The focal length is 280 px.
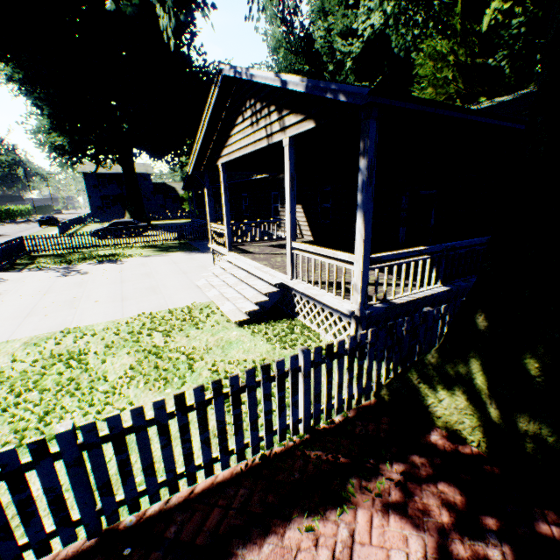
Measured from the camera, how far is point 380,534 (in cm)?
272

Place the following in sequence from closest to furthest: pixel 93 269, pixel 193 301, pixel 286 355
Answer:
pixel 286 355 → pixel 193 301 → pixel 93 269

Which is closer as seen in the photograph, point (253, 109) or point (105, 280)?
point (253, 109)

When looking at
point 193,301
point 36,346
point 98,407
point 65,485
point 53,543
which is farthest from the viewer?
point 193,301

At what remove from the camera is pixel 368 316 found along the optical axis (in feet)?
18.3

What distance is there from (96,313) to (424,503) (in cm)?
896

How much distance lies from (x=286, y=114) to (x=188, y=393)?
6.16m

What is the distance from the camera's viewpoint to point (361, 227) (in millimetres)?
4910

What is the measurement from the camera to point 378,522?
2.82 m

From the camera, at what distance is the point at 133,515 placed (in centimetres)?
294

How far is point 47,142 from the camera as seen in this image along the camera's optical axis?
32.1 m

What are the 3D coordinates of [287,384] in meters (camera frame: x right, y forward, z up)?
(0.12, 4.95, -1.84)

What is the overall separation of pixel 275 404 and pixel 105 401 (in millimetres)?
2823

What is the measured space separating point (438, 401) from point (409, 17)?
15.5 meters

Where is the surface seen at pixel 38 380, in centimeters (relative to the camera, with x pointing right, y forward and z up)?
(-446, 517, -186)

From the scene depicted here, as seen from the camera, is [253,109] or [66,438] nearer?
[66,438]

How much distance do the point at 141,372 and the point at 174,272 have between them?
8116 mm

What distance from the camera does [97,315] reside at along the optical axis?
8.18m

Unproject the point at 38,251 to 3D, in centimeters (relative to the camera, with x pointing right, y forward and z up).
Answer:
(-1589, 1840, 190)

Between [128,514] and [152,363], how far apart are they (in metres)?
3.04

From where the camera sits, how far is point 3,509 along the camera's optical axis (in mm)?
2319

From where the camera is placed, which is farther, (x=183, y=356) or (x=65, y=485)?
(x=183, y=356)

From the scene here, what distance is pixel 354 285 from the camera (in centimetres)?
530
